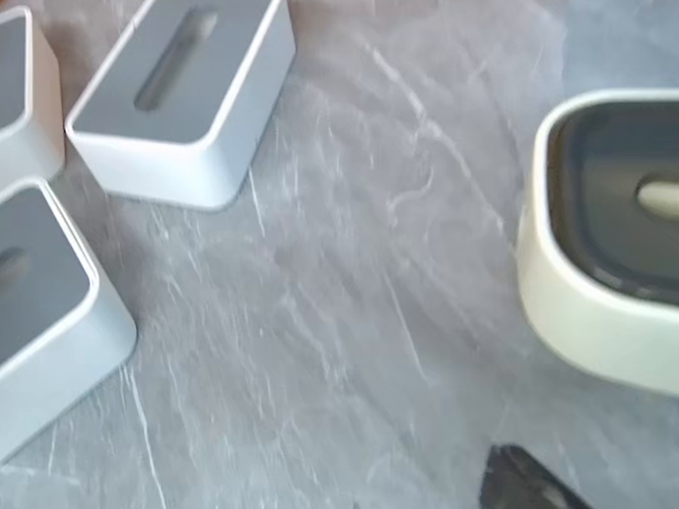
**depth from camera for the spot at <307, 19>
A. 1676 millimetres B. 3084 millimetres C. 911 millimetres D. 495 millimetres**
D

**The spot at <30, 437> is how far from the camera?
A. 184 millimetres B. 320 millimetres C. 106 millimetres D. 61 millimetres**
B

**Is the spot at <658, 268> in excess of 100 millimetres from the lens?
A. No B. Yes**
B

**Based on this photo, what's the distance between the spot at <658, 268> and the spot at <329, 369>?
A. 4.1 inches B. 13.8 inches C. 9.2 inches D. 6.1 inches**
D

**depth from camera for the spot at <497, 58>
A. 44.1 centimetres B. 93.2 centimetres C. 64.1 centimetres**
A

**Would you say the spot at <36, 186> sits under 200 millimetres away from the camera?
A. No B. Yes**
A

